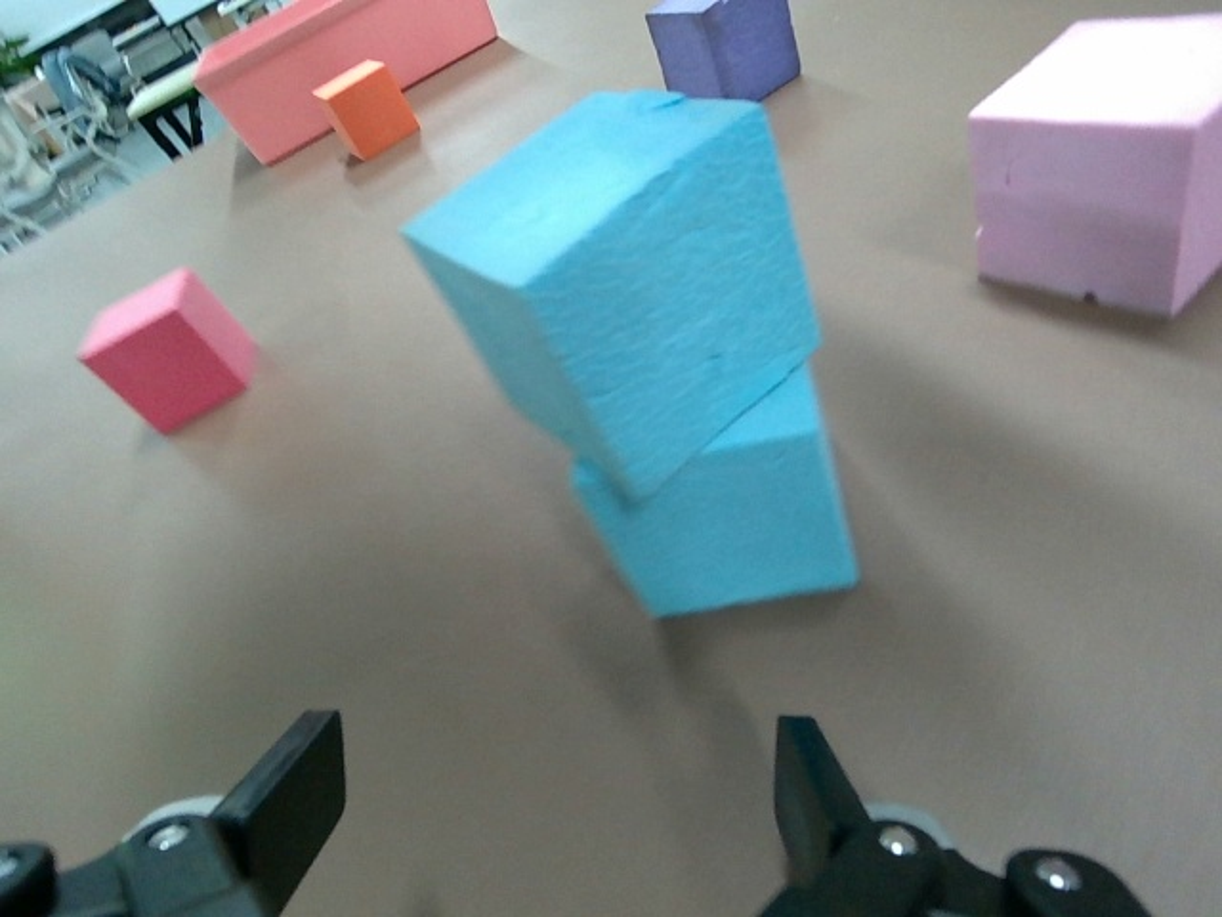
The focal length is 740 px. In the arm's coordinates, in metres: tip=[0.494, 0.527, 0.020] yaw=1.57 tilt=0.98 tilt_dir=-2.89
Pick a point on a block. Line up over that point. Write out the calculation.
Block: pixel (617, 266)
Going straight down, the gripper lands at: (620, 790)
Gap right in the picture ≈ 0.042 m
Gap up in the picture ≈ 0.045 m
Picture right, in the arm's axes = (cos(yaw), sin(yaw)) = (cos(1.57), sin(1.57)) = (0.001, 1.000)
Picture up, in the arm's axes = (-sin(yaw), cos(yaw)) = (-1.000, 0.001)
Move = gap right * picture right + gap up * picture up = 0.042 * (0.001, 1.000) + 0.045 * (-1.000, 0.001) = (-0.045, 0.042) m
Goal = tip + move = (0.494, 0.527) + (-0.045, 0.042) = (0.449, 0.569) m
Length of the move = sqrt((-0.045)^2 + 0.042^2) = 0.062 m
Lined up before the move (within 0.02 m)? 0.062 >= 0.02, so no
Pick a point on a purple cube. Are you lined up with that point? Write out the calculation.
Purple cube: pixel (722, 48)
Going straight down, the gripper lands at: (620, 790)
Gap right in the picture ≈ 0.086 m
Gap up in the picture ≈ 0.386 m
Picture right, in the arm's axes = (cos(yaw), sin(yaw)) = (cos(1.57), sin(1.57)) = (0.001, 1.000)
Picture up, in the arm's axes = (-sin(yaw), cos(yaw)) = (-1.000, 0.001)
Move = gap right * picture right + gap up * picture up = 0.086 * (0.001, 1.000) + 0.386 * (-1.000, 0.001) = (-0.386, 0.086) m
Goal = tip + move = (0.494, 0.527) + (-0.386, 0.086) = (0.108, 0.613) m
Length of the move = sqrt((-0.386)^2 + 0.086^2) = 0.395 m
Lined up (within 0.02 m)? 0.395 >= 0.02, so no
